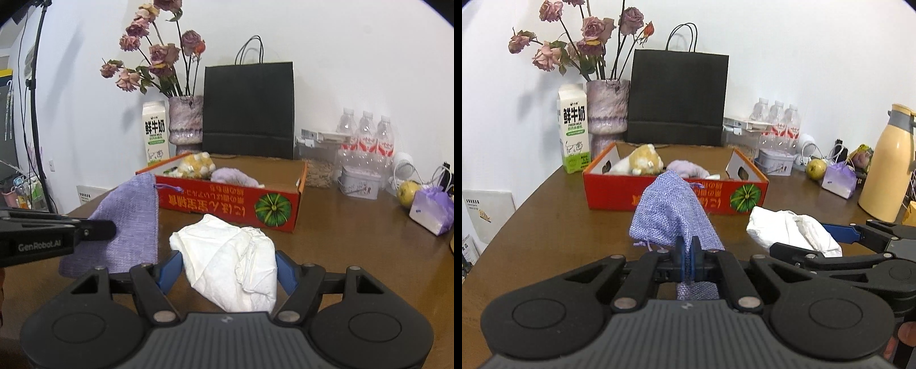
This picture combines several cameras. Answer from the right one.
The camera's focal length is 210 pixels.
Let me know the depth of the yellow plush toy seen at [645, 161].
approximately 0.375 metres

Work out how far the small tin seen at [776, 164] is from the camera's viewpoint.
approximately 0.597 metres

How much distance separates the camera from pixel [606, 34]?
approximately 0.352 metres

closer one? the purple woven drawstring pouch seen at [669, 210] / the purple-white packet seen at [839, 180]
the purple woven drawstring pouch

